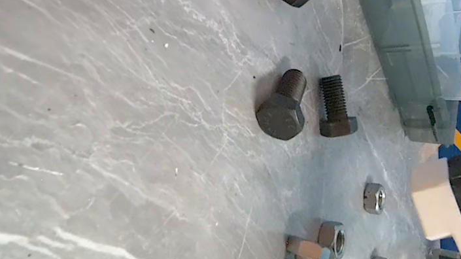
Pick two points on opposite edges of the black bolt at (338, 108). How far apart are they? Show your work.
Actual size: about 4.1 cm
Opposite edges: (338, 75), (338, 136)
Size in the image = 136 - 75 = 61 px
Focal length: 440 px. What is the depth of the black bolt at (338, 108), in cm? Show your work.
Depth = focal length * actual size / size in the image = 440 * 4.1 / 61 = 29.6 cm
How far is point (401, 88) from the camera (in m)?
0.45
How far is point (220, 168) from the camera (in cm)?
22.4
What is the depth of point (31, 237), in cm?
14.2
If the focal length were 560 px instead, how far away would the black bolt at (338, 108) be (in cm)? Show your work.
Depth = focal length * actual size / size in the image = 560 * 4.1 / 61 = 37.6 cm
